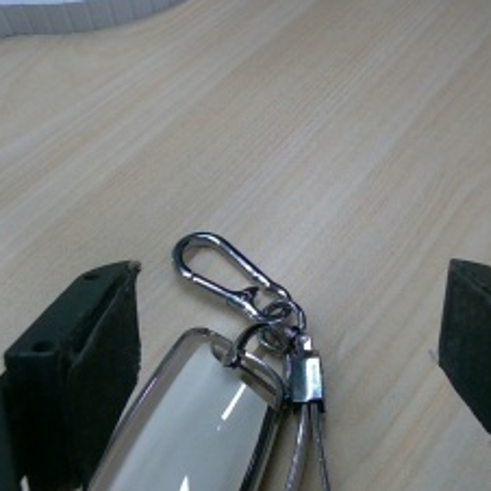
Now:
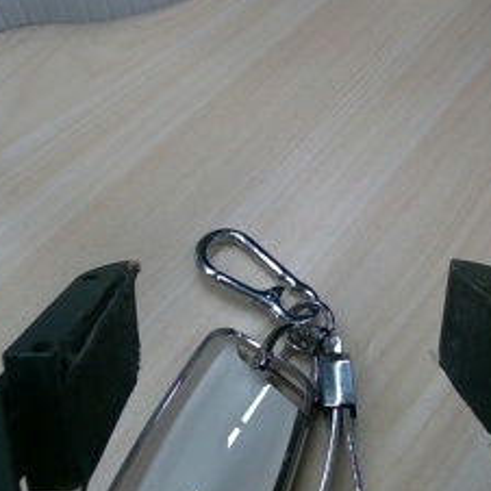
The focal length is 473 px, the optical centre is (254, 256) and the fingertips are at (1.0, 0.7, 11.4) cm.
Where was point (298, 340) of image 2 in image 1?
[271, 339]
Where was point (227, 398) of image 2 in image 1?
[200, 396]
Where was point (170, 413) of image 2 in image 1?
[145, 411]
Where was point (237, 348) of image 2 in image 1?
[212, 347]
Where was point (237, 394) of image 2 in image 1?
[211, 391]
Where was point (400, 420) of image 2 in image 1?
[369, 415]
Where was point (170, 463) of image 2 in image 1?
[144, 459]
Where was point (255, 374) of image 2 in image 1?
[227, 372]
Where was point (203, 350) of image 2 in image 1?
[177, 350]
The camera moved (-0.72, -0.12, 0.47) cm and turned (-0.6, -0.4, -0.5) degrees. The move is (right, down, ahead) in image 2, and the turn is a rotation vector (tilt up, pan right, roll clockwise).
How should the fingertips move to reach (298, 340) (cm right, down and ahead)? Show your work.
In image 1: (271, 339)
Lens distortion: small
Without the rotation = (271, 339) rotated by (0.6, 0.4, 0.5) degrees = (274, 334)
Parallax in x = 274 - 298 = -24 px
Pixels from centre = 274 - 254 = 20 px
Depth = (focal length × move right - pixels from centre × move ahead) / parallax = (473 × (-0.72) - 20 × 0.47) / (-24) = (-340.56 - 9.4) / (-24) = -349.96 / (-24) = 14.6 cm
Right of the camera = (x - centre x) × depth / focal length = (298 - 254) × 14.6 / 473 = 1.4 cm
Down from the camera = (y - centre y) × depth / focal length = (340 - 256) × 14.6 / 473 = 2.6 cm
From the fingertips = (right, down, depth) - fingertips = (1.4, 2.6, 14.6) - (1.0, 0.7, 11.4) = (0.4, 1.9, 3.2) cm
Between the fingers? no
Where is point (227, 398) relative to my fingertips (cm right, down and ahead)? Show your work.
In image 1: (200, 396)
Lens distortion: small
Without the rotation = (200, 396) rotated by (0.6, 0.4, 0.5) degrees = (202, 390)
Parallax in x = 202 - 227 = -25 px
Pixels from centre = 202 - 254 = -52 px
Depth = (focal length × move right - pixels from centre × move ahead) / parallax = (473 × (-0.72) - (-52) × 0.47) / (-25) = (-340.56 - (-24.44)) / (-25) = -316.12 / (-25) = 12.6 cm
Right of the camera = (x - centre x) × depth / focal length = (227 - 254) × 12.6 / 473 = -0.7 cm
Down from the camera = (y - centre y) × depth / focal length = (398 - 256) × 12.6 / 473 = 3.8 cm
From the fingertips = (right, down, depth) - fingertips = (-0.7, 3.8, 12.6) - (1.0, 0.7, 11.4) = (-1.7, 3.1, 1.2) cm
Between the fingers? no
